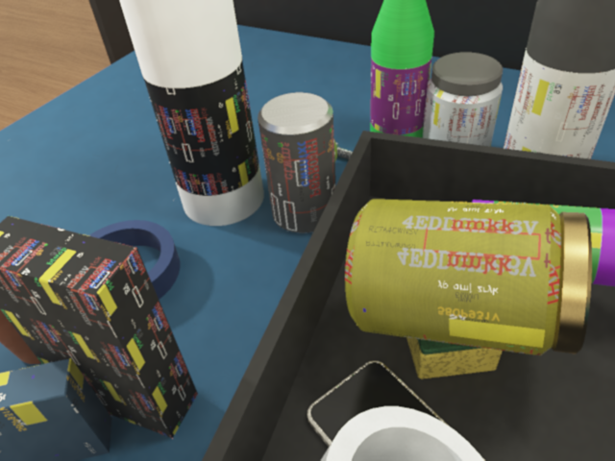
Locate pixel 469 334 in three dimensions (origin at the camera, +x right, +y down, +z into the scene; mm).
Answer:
(93, 60, 301)

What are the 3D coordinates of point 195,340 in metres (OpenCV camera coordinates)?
(-0.093, 0.091, 0.430)

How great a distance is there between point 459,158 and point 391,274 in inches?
8.54

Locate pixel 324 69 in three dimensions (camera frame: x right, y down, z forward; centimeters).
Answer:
(2.5, -23.7, 76.6)

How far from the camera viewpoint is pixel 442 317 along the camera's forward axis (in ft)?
0.982

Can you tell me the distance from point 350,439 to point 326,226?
17.7 cm

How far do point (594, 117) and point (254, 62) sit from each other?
51.3cm

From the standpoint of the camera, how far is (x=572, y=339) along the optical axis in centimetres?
28.2

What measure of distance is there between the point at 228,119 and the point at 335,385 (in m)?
0.243

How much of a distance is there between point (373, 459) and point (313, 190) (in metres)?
0.240

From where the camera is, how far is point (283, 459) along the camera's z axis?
351mm

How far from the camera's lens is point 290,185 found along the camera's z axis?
0.469 metres

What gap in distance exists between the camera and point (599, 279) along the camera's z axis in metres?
0.357

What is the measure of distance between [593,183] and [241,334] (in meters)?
0.326

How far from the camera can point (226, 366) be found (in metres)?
0.410

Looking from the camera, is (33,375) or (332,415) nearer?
(33,375)

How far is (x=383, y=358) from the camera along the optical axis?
0.402 meters

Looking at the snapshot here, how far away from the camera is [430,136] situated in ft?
1.786

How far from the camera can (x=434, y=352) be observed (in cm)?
36.3
